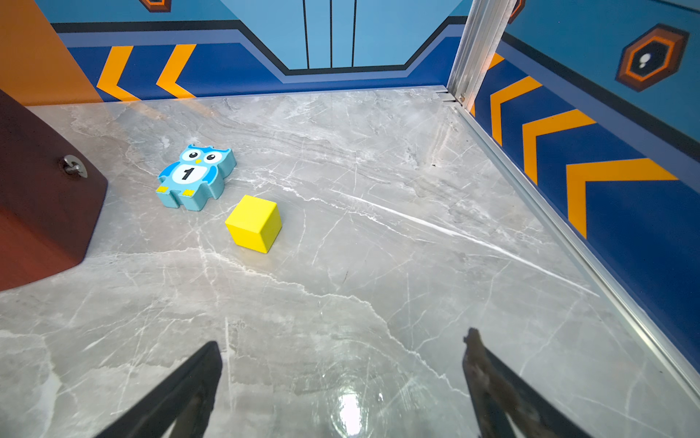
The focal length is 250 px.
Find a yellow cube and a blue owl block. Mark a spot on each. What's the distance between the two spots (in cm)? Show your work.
Yellow cube: pixel (255, 222), depth ≈ 18.6 cm
Blue owl block: pixel (194, 176), depth ≈ 23.0 cm
Offset in the image plane ≈ 8.2 cm
Depth offset = 23.0 − 18.6 = 4.4 cm
Distance = √(offset in the image plane² + depth offset²) = √(8.2² + 4.4²) = 9.3 cm
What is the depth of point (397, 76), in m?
0.428
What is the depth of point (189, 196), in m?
0.217
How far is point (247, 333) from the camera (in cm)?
16.6
